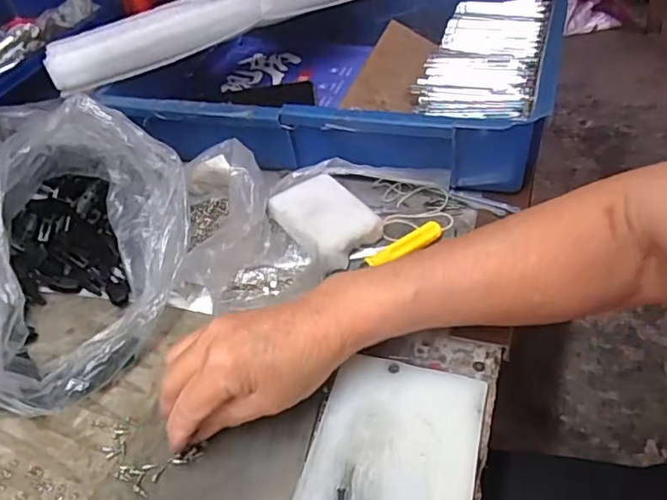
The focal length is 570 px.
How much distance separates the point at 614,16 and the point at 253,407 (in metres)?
1.977

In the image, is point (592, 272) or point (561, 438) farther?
point (561, 438)

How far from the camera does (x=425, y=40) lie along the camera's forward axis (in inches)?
25.76

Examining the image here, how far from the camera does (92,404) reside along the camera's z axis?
0.386 m

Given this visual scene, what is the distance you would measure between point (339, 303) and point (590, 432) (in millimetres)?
814

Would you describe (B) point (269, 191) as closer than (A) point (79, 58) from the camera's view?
Yes

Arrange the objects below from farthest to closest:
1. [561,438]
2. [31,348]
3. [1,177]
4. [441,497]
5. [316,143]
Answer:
[561,438] → [316,143] → [31,348] → [1,177] → [441,497]

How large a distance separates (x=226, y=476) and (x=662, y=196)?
289mm

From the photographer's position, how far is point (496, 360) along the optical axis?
0.369 m

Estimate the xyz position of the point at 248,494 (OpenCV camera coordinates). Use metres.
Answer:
(-0.048, 0.139, 0.330)

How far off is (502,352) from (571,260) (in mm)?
85

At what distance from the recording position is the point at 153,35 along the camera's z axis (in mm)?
548

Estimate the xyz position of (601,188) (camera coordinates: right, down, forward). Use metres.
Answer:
(0.156, -0.036, 0.329)

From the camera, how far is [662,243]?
0.299m

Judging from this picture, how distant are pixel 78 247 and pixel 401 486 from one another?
1.082 feet

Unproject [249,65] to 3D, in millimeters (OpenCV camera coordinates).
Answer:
(-105, -233, 710)

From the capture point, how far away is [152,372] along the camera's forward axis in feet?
1.309

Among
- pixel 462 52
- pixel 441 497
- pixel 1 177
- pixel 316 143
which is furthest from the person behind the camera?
pixel 462 52

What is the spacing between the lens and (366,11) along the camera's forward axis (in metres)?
0.638

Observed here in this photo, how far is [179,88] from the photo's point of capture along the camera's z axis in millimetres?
644

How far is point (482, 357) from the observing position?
372 mm

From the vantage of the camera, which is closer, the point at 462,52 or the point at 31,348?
the point at 31,348

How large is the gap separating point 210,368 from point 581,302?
21.3cm
